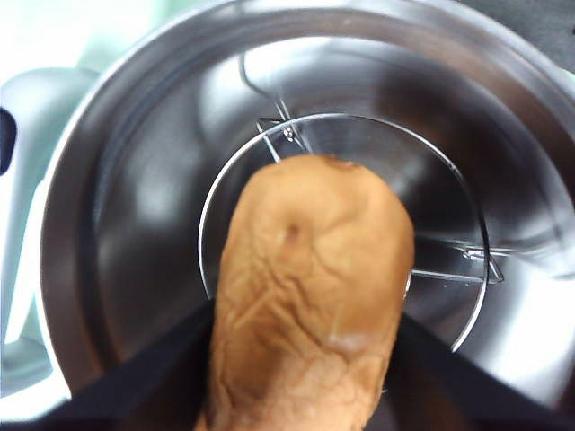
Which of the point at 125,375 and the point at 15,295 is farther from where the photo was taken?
the point at 15,295

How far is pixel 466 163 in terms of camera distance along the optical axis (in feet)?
0.570

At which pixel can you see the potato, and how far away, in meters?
[310,295], 0.080 meters

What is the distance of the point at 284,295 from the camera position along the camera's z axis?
0.266 feet

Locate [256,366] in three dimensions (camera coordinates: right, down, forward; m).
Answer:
(-0.008, 0.030, 0.081)

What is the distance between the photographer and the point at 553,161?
0.143 m

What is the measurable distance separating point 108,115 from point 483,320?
0.568 ft

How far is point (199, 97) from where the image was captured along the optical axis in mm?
145

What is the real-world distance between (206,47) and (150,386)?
9.8 centimetres

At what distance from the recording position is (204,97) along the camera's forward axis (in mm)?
146

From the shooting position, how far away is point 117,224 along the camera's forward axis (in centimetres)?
14.4

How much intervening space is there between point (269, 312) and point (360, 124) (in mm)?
128

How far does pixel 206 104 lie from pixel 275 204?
0.265ft

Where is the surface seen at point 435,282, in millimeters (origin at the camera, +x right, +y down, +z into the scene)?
(68, 33, 197)

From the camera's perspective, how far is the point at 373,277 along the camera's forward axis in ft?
0.267

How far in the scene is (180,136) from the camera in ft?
0.495

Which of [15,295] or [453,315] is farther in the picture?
[453,315]

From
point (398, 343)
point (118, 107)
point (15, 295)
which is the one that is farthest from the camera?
point (15, 295)
